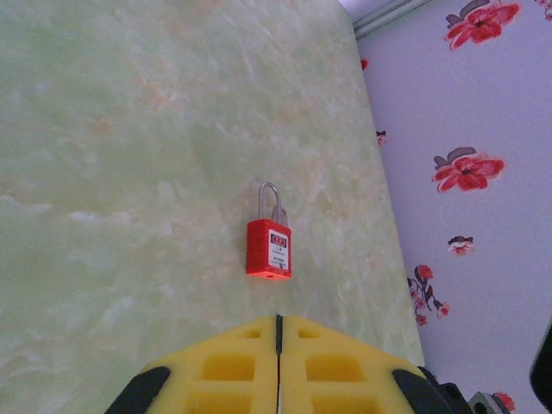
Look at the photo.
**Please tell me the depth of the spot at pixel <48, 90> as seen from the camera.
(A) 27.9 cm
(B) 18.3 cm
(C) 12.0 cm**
B

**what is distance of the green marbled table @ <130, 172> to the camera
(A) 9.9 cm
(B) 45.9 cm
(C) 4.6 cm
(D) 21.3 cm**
D

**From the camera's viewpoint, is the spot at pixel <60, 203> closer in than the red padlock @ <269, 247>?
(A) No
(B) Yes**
B

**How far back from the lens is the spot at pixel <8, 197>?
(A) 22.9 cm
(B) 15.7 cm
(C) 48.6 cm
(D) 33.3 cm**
B

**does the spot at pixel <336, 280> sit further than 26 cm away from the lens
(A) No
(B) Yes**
B

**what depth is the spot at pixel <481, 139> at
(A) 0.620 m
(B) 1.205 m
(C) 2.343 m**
A

